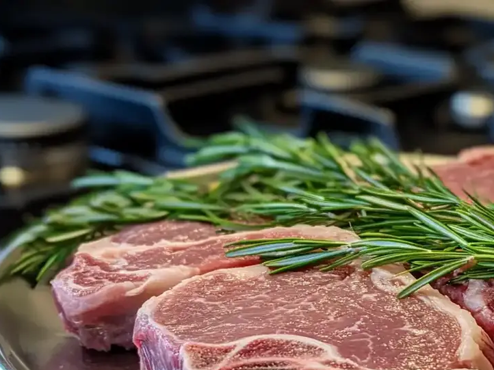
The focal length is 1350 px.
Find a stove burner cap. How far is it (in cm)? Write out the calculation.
Pixel: (338, 77)
Endpoints: (299, 75), (380, 78)
Apparent size = √((380 - 299)² + (78 - 75)²) = 81 px
Physical size ≈ 4.4 cm
Distance from the camera = focal length · physical size / apparent size = 1350 · 4.4 / 81 = 73.3 cm
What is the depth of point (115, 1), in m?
0.890
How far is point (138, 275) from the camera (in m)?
0.438
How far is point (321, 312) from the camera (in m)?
0.406
